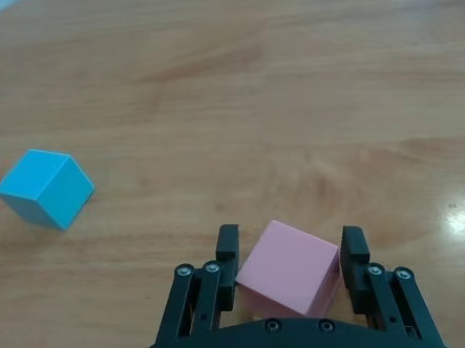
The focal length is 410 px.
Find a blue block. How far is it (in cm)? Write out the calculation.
Pixel: (46, 189)
Edges: (17, 163), (77, 213)
Apparent size = sqrt((77 - 17)^2 + (213 - 163)^2) = 78 px
Physical size ≈ 4.2 cm
Depth = focal length * physical size / apparent size = 410 * 4.2 / 78 = 22.1 cm
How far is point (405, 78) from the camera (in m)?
0.266
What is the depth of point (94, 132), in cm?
28.1
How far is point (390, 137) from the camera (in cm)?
23.3
